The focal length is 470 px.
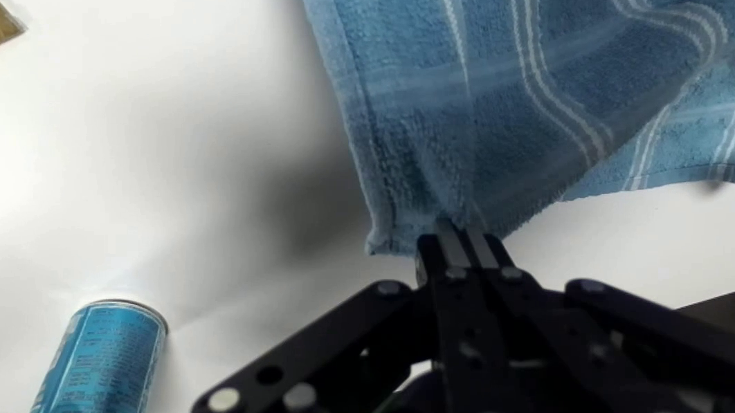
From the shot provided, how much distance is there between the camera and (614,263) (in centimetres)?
37.6

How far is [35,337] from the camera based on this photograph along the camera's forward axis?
0.351 m

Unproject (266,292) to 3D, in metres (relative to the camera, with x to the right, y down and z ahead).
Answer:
(-0.074, 0.063, 0.348)

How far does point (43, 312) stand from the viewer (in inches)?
13.18

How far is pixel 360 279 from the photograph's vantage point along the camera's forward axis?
35.2 centimetres

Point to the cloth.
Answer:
(412, 79)

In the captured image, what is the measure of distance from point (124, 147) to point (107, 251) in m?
0.085

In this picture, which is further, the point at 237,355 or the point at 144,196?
the point at 237,355

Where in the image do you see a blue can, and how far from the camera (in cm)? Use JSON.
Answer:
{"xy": [100, 369], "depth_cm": 29.6}

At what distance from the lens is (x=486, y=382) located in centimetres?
8.3

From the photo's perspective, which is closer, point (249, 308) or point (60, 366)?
point (60, 366)

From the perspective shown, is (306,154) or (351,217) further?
(351,217)

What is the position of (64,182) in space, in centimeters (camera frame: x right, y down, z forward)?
(-17.2, -1.4, 26.7)

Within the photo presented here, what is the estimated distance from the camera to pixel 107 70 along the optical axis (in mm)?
230

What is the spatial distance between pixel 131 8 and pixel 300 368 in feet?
0.638

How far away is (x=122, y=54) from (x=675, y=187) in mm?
352

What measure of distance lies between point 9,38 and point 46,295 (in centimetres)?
18.5

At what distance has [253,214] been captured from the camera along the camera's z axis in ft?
0.983

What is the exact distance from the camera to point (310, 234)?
1.038 feet
